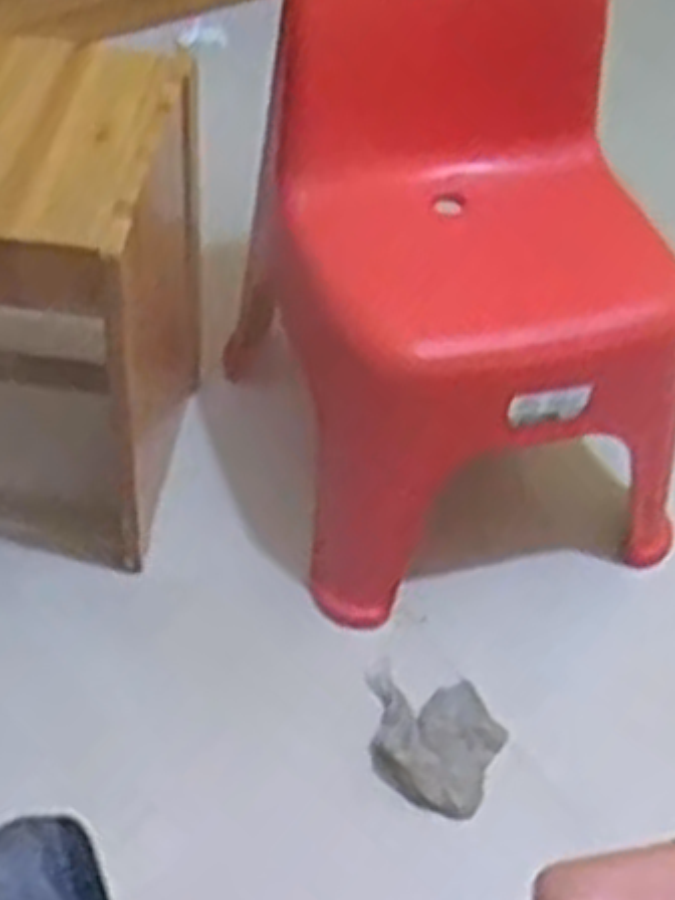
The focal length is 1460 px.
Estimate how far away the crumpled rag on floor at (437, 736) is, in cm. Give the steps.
Opposite edges: (459, 679), (458, 821)
Real size ≈ 12.9 cm
Size in the image = √((459 - 458)² + (821 - 679)²) = 142 px
Depth = focal length · real size / size in the image = 1460 · 12.9 / 142 = 132.6 cm
